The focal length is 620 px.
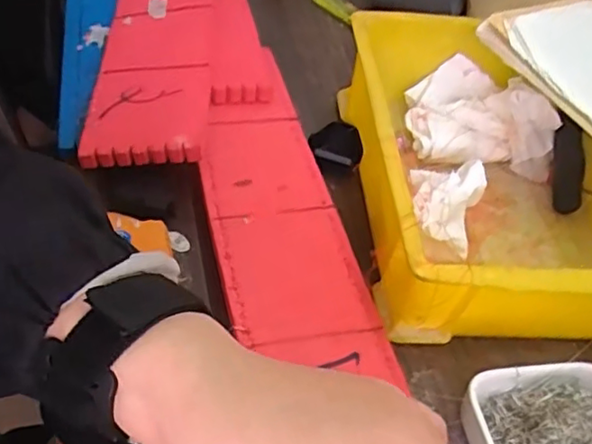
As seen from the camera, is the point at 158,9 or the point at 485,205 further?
the point at 158,9

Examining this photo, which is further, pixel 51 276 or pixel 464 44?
pixel 464 44

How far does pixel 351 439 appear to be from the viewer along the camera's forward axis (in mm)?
201

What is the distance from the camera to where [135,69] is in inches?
17.58

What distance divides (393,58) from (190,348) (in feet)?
1.085

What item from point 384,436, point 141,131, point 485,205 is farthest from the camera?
point 485,205

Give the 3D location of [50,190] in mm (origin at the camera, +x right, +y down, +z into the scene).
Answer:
(-98, -12, 238)

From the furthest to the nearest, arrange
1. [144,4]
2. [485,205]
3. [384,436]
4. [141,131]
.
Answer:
[144,4], [485,205], [141,131], [384,436]

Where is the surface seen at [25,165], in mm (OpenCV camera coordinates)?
(-109, -23, 242)

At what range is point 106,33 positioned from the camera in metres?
0.500

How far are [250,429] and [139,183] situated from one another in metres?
0.229

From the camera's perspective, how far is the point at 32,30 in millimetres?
887

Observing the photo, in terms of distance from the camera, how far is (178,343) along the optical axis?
0.216m

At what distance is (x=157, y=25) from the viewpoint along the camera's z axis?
1.614ft

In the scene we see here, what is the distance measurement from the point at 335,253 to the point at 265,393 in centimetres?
16.9

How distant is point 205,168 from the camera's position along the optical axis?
1.325 ft

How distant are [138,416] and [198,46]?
0.324 m

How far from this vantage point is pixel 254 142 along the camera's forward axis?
0.438 meters

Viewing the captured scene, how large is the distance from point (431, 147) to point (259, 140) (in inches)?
4.79

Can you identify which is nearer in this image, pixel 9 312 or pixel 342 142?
pixel 9 312

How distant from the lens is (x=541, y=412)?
0.317 metres

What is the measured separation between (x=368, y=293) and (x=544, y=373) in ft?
0.325

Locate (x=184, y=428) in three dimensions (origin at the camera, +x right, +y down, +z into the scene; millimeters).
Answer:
(-38, 69, 201)
